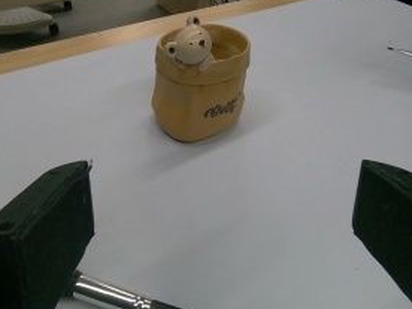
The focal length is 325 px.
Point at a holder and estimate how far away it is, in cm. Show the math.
Position in the image: (202, 91)
Opposite edges: (156, 76), (244, 83)
Size in the image = √((244 - 156)² + (83 - 76)²) = 88 px
Actual size ≈ 7.4 cm
Depth = focal length × actual size / size in the image = 325 × 7.4 / 88 = 27.3 cm
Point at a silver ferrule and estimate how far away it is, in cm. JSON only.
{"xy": [112, 296], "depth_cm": 19.0}
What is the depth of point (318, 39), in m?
0.451
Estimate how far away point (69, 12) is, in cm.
199.4
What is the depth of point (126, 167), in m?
0.271
